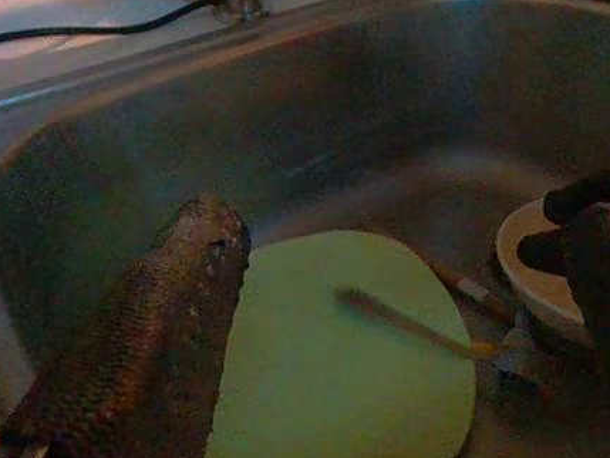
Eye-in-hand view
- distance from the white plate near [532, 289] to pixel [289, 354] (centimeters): 16.5
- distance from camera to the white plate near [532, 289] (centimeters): 36.4
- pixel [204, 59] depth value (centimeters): 39.8
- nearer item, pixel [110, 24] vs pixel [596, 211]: pixel [596, 211]
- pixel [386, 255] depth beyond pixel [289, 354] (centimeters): 6.5
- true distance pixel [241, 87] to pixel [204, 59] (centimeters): 3.4
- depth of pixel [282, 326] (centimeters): 40.9
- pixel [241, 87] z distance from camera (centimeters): 41.9
